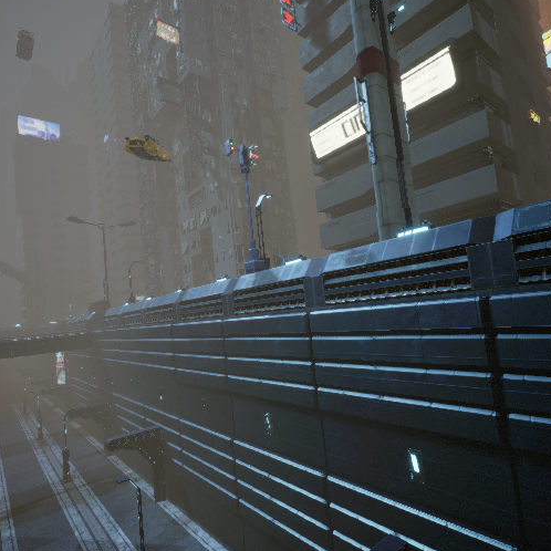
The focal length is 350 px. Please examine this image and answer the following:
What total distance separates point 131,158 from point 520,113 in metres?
69.0

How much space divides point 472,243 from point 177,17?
167 feet

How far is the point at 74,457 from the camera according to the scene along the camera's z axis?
1263 inches

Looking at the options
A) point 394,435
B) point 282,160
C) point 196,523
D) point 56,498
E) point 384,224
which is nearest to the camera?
point 394,435

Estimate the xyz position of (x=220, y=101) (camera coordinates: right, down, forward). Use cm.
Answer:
(-688, -2127, 4373)

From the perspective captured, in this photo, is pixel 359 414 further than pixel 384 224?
No

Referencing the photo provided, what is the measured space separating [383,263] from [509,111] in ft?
58.8

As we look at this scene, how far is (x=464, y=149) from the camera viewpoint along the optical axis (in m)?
21.3

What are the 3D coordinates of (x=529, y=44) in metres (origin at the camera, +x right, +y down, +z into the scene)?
(18.61, -17.00, 28.59)

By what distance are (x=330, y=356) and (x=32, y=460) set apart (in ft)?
116

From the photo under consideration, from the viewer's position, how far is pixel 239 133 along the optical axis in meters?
45.0

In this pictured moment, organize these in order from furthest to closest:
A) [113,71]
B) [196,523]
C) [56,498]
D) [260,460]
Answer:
[113,71] → [56,498] → [196,523] → [260,460]

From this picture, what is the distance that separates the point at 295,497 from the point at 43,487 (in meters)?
24.1

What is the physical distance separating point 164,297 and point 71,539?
1560 centimetres

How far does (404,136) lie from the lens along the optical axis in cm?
1556

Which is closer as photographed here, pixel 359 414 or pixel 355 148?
pixel 359 414

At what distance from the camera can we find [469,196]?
20.5 metres

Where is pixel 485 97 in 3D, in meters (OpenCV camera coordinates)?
(11.82, -10.06, 21.68)

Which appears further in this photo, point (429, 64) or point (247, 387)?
point (429, 64)

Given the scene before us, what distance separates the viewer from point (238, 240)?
1667 inches

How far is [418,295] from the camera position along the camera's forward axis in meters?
11.7

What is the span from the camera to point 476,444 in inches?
373

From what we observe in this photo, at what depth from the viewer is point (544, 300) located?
8330 mm
